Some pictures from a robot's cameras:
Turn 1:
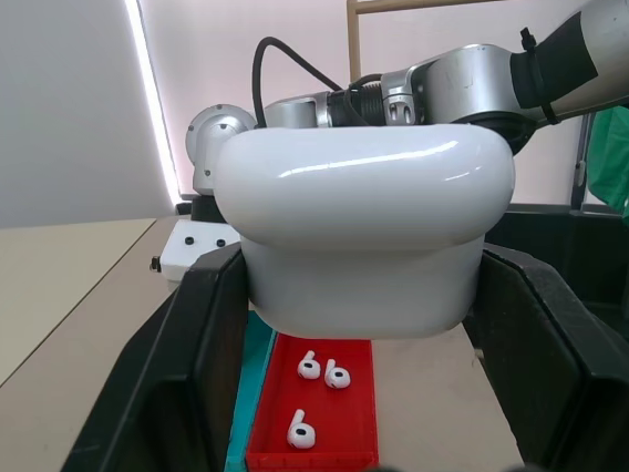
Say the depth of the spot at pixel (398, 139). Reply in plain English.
The camera is 76 millimeters from the spot at pixel (398, 139).

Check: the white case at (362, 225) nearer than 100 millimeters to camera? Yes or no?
yes

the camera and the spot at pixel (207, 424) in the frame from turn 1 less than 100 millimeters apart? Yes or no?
yes

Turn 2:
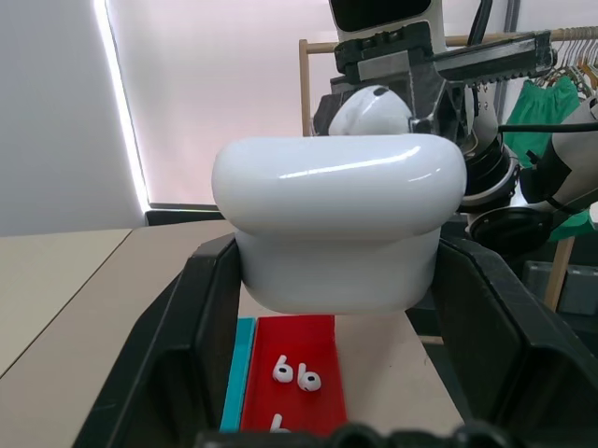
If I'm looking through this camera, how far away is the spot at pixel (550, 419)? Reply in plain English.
Looks like 61 millimeters.

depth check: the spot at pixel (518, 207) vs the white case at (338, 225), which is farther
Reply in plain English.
The spot at pixel (518, 207), I'd say.

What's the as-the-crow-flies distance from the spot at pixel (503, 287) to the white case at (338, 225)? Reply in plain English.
approx 33 millimeters

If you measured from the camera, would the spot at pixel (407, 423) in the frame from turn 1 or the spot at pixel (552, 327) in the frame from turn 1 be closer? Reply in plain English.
Pretty sure it's the spot at pixel (552, 327) in the frame from turn 1.

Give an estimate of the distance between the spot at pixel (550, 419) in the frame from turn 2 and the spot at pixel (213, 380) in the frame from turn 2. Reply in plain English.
Estimated: 59 millimeters.

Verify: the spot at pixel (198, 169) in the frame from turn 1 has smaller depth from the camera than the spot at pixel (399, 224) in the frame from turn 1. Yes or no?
no

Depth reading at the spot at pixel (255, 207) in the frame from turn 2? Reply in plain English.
About 76 millimeters.

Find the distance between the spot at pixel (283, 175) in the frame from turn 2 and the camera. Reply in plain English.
About 75 millimeters.

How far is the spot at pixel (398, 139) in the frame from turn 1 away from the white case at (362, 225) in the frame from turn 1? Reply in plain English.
About 17 millimeters apart.

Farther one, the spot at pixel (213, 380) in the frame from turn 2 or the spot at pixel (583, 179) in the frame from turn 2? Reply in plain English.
The more distant is the spot at pixel (583, 179) in the frame from turn 2.

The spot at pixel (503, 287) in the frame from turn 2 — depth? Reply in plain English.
That's 68 millimeters.

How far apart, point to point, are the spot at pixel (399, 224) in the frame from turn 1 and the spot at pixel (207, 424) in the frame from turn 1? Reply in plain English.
That's roughly 44 millimeters.

